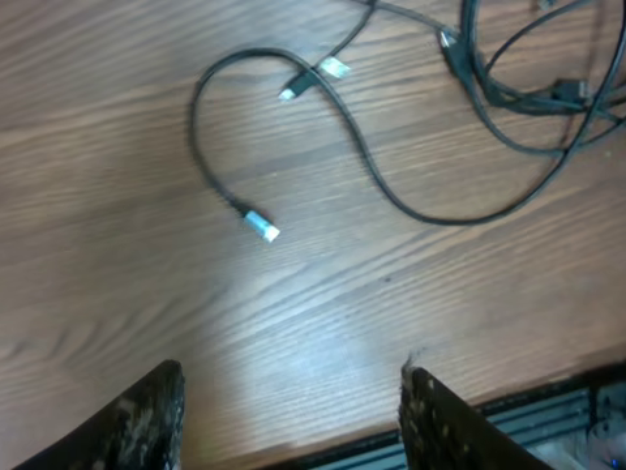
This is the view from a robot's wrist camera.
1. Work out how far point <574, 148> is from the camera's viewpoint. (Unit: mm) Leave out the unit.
356
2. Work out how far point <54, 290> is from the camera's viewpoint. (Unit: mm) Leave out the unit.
331
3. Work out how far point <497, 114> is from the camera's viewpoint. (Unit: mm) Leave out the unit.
343
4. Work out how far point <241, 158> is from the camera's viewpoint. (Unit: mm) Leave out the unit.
322
